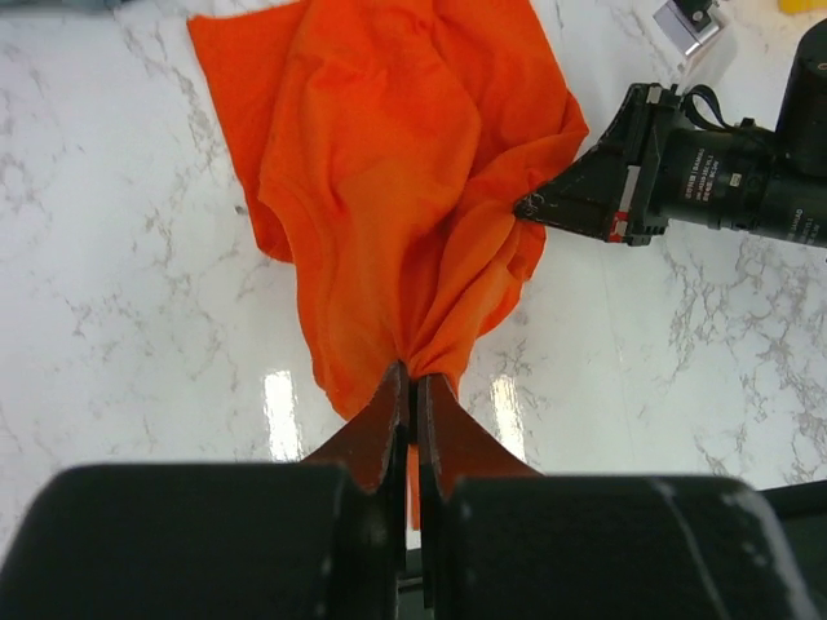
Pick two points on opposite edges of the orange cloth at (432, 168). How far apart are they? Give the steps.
Physical size ~ 27.9 cm
Opposite edges: (253, 226), (582, 121)
Size in the image = sqrt((582 - 253)**2 + (226 - 121)**2) = 345 px
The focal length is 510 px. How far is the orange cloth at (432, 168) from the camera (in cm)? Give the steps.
Depth = focal length * physical size / size in the image = 510 * 27.9 / 345 = 41.2 cm
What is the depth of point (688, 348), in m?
0.433
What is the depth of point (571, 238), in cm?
43.4
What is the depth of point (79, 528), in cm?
3.2
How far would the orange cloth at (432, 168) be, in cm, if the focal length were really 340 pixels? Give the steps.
Depth = focal length * physical size / size in the image = 340 * 27.9 / 345 = 27.5 cm
